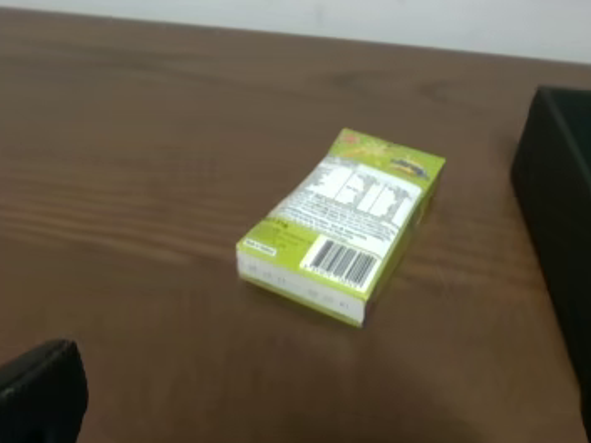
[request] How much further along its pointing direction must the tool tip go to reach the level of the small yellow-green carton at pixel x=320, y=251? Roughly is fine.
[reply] roughly 18cm
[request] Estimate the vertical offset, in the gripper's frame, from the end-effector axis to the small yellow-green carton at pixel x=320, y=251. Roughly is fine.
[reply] down by 9cm
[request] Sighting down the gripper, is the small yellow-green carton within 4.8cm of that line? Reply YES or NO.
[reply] NO
